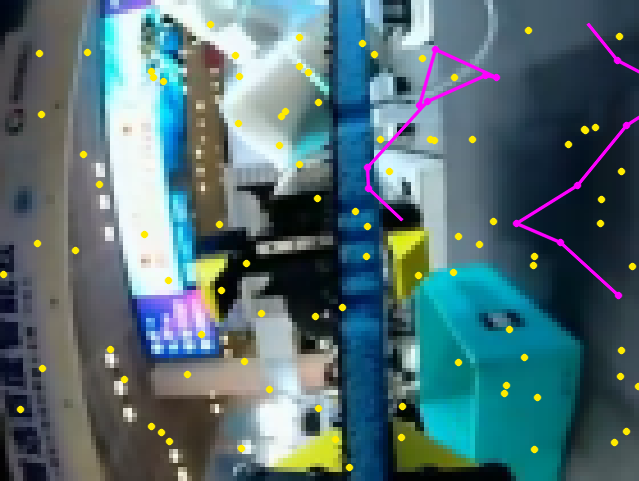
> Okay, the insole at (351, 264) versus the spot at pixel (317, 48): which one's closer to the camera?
insole at (351, 264)
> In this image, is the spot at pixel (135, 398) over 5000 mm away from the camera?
Yes.
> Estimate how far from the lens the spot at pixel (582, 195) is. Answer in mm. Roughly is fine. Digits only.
446
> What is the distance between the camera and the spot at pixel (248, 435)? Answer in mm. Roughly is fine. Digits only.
7484
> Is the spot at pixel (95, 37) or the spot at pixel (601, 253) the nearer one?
spot at pixel (601, 253)
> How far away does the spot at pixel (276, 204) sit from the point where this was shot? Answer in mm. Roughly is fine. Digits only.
316
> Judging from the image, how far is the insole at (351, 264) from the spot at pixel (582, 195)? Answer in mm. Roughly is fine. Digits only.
476
